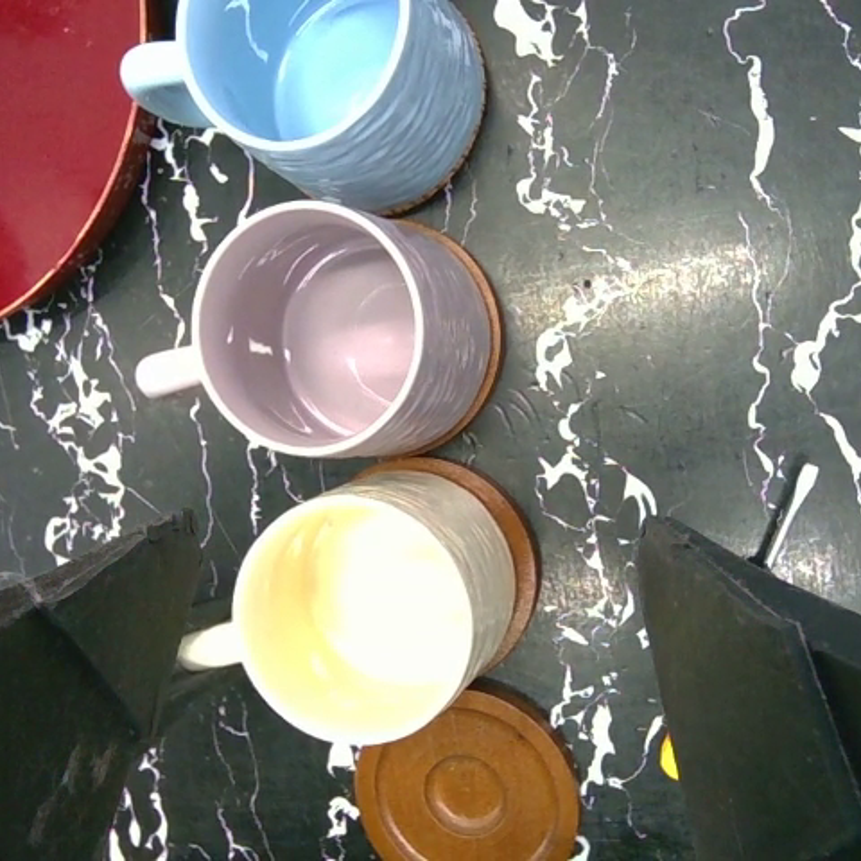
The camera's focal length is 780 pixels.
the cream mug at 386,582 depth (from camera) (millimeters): 298
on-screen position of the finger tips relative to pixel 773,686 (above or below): above
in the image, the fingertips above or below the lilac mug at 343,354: below
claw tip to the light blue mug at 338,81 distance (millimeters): 262
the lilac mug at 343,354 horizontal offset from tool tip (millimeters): left: 40
